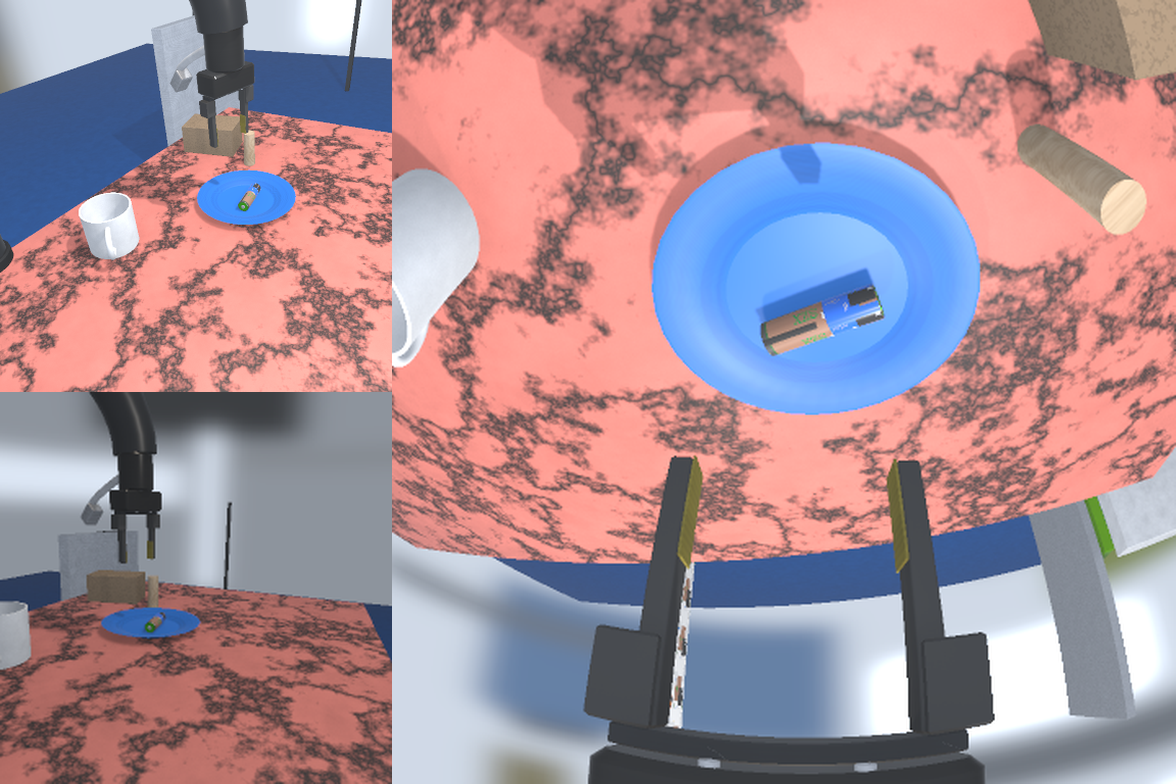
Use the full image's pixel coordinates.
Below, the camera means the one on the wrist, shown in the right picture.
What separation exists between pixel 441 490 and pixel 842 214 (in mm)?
671

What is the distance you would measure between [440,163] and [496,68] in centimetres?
7.2

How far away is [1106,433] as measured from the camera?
0.352 metres

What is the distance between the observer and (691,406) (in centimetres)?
32.1

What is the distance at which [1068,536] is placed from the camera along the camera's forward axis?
120.3 cm

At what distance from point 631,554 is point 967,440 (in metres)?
0.517

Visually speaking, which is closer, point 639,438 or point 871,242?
point 871,242

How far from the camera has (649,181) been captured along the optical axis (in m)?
0.188

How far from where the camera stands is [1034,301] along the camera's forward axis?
0.238 metres

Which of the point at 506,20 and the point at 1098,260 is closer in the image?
the point at 506,20

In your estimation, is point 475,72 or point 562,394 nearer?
point 475,72

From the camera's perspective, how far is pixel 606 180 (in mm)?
185

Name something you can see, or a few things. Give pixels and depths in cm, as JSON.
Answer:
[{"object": "mug", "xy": [412, 253], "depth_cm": 14.5}, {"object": "plate", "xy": [808, 255], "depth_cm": 21.8}, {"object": "battery", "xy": [822, 321], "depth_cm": 22.8}, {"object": "cylinder", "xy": [1085, 179], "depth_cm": 12.0}]

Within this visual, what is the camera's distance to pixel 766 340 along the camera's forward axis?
23.9 centimetres

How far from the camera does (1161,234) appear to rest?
186 mm

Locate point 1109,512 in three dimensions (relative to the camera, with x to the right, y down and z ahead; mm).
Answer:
(1464, 540, 1431)

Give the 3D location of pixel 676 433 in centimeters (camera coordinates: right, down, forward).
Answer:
(-9.1, 3.5, 34.7)

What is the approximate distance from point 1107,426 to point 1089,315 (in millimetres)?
179
